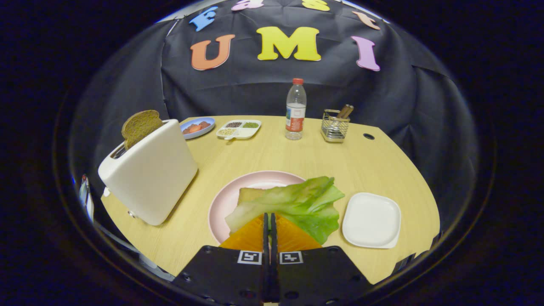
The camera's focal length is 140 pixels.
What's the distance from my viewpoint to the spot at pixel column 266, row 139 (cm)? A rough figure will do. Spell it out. forty-seven centimetres
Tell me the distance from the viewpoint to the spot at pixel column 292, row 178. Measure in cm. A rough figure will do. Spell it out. twenty-eight centimetres
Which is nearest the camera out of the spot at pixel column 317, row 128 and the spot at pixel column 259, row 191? the spot at pixel column 259, row 191
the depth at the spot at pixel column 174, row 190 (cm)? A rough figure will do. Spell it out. twenty-one centimetres
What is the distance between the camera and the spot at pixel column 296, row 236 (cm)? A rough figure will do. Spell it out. nine centimetres
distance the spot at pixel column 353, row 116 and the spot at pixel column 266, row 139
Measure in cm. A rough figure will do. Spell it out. sixty-three centimetres
